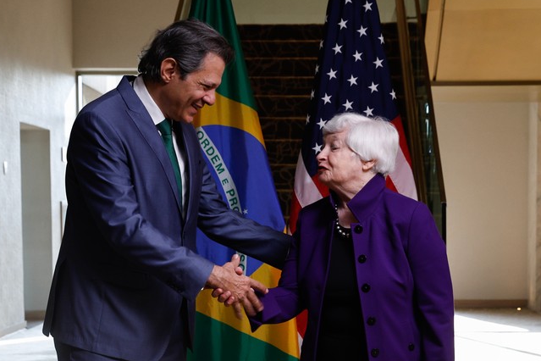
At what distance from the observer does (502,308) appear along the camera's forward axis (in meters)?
11.5

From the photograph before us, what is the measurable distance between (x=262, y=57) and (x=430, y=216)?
4.42 meters

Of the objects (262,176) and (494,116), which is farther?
(494,116)

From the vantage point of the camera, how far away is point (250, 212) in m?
3.96

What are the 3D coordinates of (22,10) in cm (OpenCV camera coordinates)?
(-292, -199, 950)

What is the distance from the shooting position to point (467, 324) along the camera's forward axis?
1003cm

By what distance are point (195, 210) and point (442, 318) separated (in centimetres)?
81

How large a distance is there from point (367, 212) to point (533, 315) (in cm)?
915

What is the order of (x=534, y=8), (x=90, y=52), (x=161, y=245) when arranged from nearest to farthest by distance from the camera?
(x=161, y=245), (x=534, y=8), (x=90, y=52)

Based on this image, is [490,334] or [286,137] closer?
[286,137]

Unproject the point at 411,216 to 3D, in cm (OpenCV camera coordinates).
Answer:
(41, 11, 237)

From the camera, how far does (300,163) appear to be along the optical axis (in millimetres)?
4141

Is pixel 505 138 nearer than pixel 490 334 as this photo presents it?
No

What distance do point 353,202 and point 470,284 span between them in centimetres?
965

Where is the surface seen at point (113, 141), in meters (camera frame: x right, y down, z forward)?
(-0.45, -0.11, 2.29)

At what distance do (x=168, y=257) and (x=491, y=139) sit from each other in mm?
9906

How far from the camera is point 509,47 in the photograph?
757cm

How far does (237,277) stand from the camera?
8.14ft

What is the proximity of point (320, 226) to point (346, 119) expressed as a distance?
34cm

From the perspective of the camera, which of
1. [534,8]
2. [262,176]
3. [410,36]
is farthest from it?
[534,8]

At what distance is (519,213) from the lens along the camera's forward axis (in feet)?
37.8

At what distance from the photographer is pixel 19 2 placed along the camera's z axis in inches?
371

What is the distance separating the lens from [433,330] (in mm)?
2324
